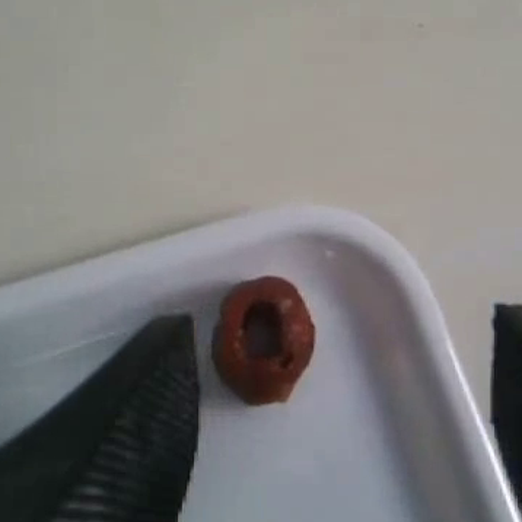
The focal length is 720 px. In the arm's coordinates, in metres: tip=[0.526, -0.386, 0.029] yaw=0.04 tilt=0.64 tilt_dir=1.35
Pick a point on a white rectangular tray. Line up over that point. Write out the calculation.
White rectangular tray: at (376, 460)
Spot straight below the gripper: (311, 362)
Gap right in the image ≈ 0.017 m
Gap up in the image ≈ -0.021 m
Image right, in the arm's axes = (cos(yaw), sin(yaw)) = (cos(0.04), sin(0.04)) = (0.999, 0.040)
Image up, in the arm's axes = (-sin(yaw), cos(yaw)) = (-0.040, 0.999)
Move = gap right * image right + gap up * image up = 0.017 * (0.999, 0.040) + (-0.021) * (-0.040, 0.999) = (0.018, -0.020) m
New position = tip + move = (0.526, -0.386) + (0.018, -0.020) = (0.544, -0.406) m
Length of the move = sqrt(0.018^2 + (-0.020)^2) = 0.027 m
Lined up already (within 0.02 m)? 0.027 >= 0.02, so no
